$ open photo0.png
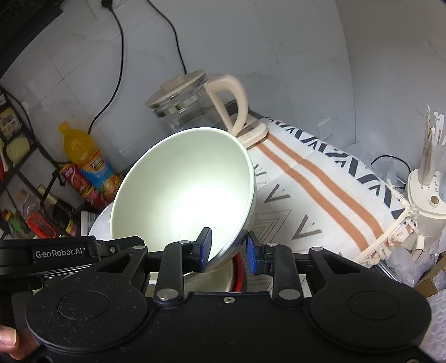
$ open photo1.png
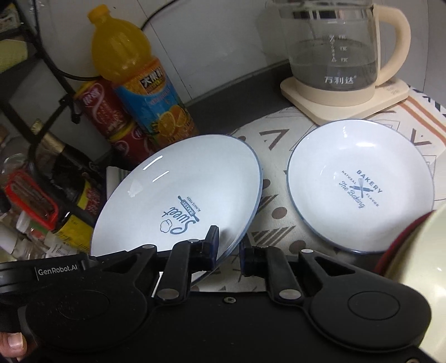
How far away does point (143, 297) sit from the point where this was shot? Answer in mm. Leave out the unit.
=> 51
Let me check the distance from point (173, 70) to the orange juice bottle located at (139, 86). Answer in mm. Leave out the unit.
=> 110
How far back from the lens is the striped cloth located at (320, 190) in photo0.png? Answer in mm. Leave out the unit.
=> 321
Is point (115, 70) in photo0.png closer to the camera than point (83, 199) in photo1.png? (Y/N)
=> N
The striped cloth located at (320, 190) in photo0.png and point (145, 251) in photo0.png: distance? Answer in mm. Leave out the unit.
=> 303
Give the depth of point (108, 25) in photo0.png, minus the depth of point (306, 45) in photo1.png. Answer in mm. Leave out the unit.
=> 128
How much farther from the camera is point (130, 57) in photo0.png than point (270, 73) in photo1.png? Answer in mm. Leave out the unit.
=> 59
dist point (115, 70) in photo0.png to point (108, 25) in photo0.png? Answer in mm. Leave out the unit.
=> 133
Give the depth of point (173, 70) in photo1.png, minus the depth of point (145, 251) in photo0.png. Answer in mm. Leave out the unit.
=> 233
